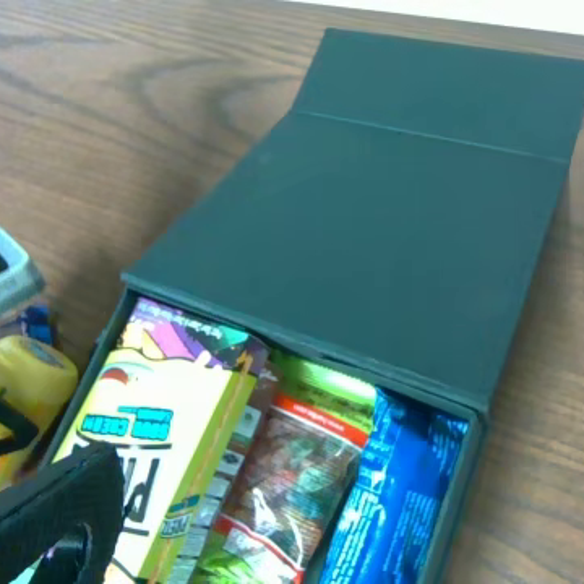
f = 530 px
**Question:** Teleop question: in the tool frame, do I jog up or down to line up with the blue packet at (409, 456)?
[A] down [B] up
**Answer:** [A] down

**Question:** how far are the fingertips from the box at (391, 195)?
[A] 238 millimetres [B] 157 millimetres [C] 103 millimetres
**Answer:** [A] 238 millimetres

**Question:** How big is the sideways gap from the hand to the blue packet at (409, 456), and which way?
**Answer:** Right: 19 millimetres.

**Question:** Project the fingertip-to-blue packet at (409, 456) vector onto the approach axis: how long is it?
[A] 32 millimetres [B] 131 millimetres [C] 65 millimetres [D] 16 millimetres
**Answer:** [B] 131 millimetres

